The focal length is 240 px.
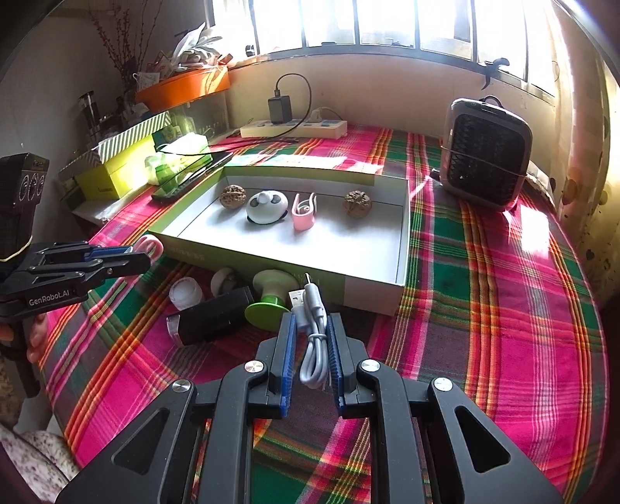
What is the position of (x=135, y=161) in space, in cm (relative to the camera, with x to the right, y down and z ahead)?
(-38.8, -22.3, 39.9)

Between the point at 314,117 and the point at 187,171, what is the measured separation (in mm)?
295

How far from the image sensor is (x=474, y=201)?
0.817 ft

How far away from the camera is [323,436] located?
11.1 centimetres

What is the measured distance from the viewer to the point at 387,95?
0.441 meters

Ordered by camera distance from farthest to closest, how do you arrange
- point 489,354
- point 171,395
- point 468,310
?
point 468,310, point 489,354, point 171,395

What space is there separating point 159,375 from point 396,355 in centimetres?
17.3

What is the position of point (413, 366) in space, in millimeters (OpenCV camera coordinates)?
(69, 70, 135)

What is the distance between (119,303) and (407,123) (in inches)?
25.09

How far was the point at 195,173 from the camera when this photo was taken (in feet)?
1.350

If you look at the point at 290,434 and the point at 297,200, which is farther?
the point at 297,200

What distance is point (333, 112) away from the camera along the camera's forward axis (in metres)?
0.505

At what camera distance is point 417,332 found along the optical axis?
152 mm

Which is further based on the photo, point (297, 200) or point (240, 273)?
point (297, 200)

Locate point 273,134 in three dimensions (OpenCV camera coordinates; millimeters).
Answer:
(-80, -289, 491)

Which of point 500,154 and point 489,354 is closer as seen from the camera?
point 489,354

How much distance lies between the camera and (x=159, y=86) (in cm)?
39.0

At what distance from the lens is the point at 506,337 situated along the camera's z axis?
0.133 meters

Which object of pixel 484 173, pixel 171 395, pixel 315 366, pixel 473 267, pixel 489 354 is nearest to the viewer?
pixel 171 395

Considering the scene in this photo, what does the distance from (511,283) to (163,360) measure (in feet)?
1.025

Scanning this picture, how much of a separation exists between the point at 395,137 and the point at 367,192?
303 mm

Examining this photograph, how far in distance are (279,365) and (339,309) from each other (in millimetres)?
98

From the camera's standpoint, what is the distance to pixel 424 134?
18.40 inches
